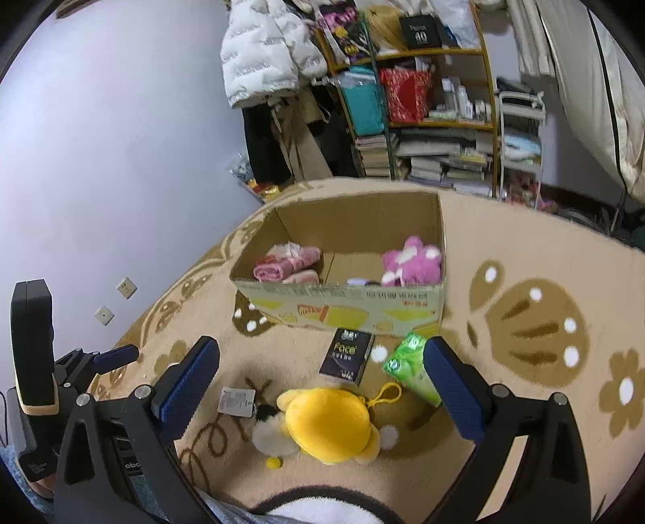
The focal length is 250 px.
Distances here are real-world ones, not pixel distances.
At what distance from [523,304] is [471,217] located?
0.205 meters

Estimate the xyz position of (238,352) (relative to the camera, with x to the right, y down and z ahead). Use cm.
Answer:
(-12.4, 12.8, 34.5)

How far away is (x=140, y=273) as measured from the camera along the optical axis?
104.7 centimetres

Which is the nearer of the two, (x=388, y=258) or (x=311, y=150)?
(x=388, y=258)

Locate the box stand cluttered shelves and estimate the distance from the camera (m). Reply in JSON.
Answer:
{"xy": [423, 120], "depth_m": 0.869}

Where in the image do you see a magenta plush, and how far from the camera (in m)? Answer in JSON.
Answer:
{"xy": [410, 262], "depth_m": 0.269}

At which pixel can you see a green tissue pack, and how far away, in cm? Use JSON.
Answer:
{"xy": [410, 362], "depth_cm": 23.2}

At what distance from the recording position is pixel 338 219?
0.358 m

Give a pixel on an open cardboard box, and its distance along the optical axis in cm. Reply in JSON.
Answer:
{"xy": [343, 306], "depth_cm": 26.1}

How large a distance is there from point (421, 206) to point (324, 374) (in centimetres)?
23.7

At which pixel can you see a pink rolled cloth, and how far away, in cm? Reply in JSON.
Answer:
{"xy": [288, 262], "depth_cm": 31.8}

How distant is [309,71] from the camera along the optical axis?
0.818m

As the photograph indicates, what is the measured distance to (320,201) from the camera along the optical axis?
1.121ft

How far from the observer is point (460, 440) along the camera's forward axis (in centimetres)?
17.5

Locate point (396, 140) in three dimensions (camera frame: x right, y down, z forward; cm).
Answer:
(35.4, -59.8, 102.4)

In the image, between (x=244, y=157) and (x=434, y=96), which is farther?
(x=244, y=157)

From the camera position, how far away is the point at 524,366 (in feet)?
0.639

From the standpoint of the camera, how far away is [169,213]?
1.094m

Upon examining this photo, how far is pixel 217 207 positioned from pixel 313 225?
1107 mm

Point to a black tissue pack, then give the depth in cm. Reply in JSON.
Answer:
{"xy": [346, 355], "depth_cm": 27.1}

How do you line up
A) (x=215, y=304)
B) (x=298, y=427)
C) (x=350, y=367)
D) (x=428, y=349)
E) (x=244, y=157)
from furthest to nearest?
(x=244, y=157)
(x=215, y=304)
(x=350, y=367)
(x=298, y=427)
(x=428, y=349)

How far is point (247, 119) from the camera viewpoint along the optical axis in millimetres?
1024

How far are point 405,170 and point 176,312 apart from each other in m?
1.120
